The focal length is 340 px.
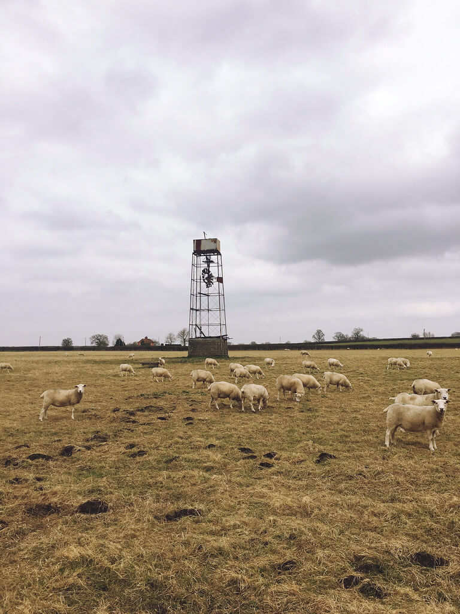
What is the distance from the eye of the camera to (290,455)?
31.7 ft

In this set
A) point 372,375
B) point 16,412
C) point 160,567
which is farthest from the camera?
point 372,375

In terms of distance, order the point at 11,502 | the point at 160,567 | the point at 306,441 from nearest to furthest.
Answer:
the point at 160,567 → the point at 11,502 → the point at 306,441

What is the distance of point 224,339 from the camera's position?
51.1m

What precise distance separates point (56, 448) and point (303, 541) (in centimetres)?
835

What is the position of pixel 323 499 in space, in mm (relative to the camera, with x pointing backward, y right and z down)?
(-6879, 1899, 3901)

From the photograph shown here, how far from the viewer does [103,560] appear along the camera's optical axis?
4996 millimetres

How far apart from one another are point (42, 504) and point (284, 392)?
43.4 ft

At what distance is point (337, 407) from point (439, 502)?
9.50 metres

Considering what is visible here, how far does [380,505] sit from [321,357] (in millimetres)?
43660

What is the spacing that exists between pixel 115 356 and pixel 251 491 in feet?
193

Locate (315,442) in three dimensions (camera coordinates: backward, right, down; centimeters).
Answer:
(-1096, 275, 438)

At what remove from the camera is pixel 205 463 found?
9016mm

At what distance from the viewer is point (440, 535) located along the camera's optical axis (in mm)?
5641

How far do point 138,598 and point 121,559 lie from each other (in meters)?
0.79

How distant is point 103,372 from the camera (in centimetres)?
3228

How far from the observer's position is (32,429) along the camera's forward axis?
12844mm

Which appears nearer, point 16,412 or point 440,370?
point 16,412

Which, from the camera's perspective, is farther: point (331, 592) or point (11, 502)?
point (11, 502)

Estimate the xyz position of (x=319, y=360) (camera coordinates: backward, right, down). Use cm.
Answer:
(-4316, 1138, 674)

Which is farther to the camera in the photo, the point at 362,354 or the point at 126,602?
the point at 362,354

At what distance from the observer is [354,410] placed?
15.4m

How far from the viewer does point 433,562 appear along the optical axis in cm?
496
